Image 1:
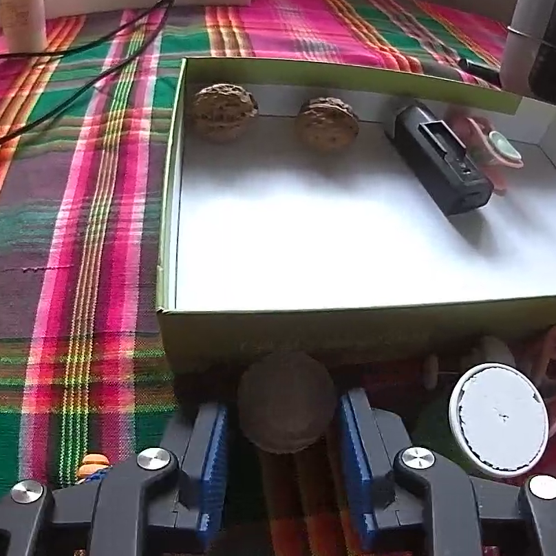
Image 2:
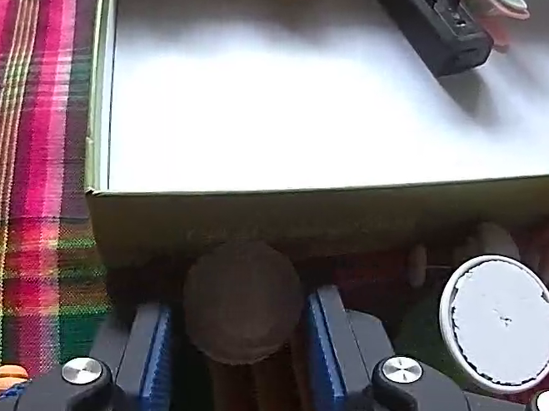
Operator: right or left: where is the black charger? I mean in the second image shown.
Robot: right
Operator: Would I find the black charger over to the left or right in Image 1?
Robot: right
